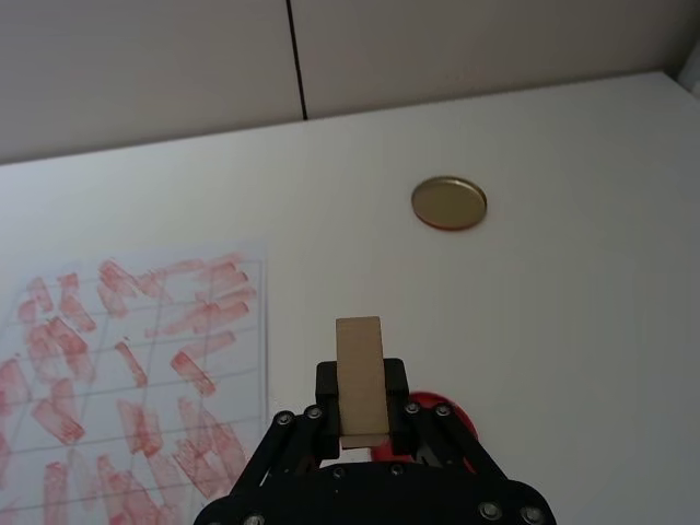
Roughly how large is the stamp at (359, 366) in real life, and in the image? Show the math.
True size ≈ 4.8 cm
Edge pixels: (356, 317), (366, 447)
Size in pixels = √((366 - 356)² + (447 - 317)²) = 130 px
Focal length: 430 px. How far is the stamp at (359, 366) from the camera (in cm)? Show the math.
Distance from the camera = focal length · true size / size in pixels = 430 · 4.8 / 130 = 15.9 cm
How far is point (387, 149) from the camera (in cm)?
42.5
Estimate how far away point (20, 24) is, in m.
0.372
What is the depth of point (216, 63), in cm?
42.2
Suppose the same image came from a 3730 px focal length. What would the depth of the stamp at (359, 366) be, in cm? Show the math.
Distance from the camera = focal length · true size / size in pixels = 3730 · 4.8 / 130 = 137.7 cm
